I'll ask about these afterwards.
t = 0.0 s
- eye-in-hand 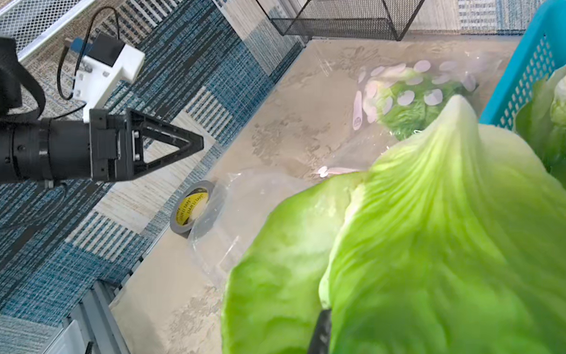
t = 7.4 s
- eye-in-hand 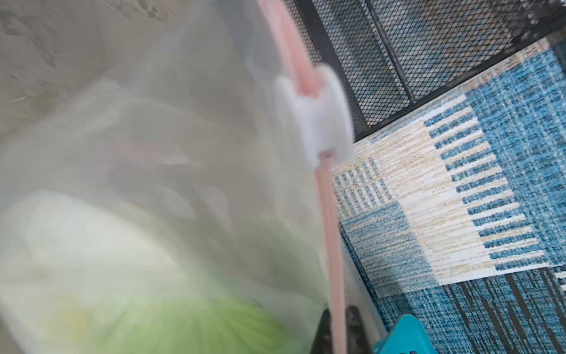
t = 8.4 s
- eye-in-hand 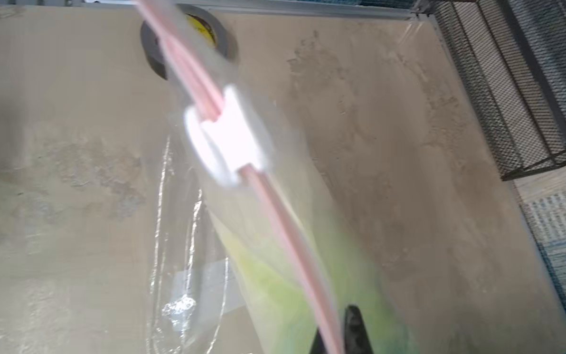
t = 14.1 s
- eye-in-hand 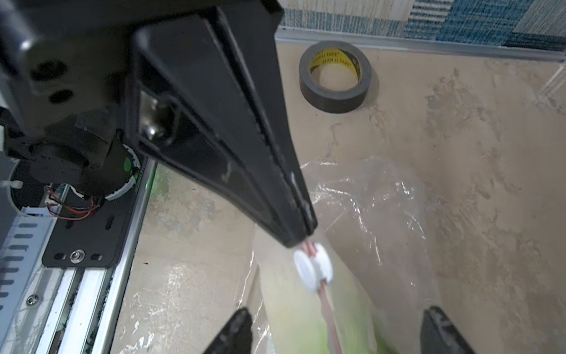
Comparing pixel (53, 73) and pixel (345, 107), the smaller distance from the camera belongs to pixel (53, 73).
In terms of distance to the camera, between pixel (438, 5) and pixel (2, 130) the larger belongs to pixel (438, 5).
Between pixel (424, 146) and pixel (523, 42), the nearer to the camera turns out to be pixel (424, 146).
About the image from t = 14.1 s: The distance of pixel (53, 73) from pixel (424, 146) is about 425 mm.
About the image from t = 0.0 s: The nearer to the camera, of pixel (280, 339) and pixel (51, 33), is pixel (280, 339).
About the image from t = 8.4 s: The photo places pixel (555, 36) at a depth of 415 mm.
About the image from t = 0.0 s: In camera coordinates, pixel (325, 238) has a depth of 120 mm.
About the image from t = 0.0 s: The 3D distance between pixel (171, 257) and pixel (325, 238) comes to 605 mm.
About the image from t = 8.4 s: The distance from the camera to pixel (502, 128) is 512 mm.
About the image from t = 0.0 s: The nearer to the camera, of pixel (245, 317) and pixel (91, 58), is pixel (245, 317).
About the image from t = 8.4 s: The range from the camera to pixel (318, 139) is 472 mm.
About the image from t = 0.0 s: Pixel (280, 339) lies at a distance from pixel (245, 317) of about 16 mm.
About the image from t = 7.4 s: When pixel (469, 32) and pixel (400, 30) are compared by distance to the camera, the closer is pixel (469, 32).
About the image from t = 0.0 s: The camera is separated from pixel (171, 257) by 670 mm.
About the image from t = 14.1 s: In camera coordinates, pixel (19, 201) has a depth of 424 mm.
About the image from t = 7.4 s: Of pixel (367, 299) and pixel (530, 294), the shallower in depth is pixel (530, 294).
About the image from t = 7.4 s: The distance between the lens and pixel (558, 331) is 349 mm.
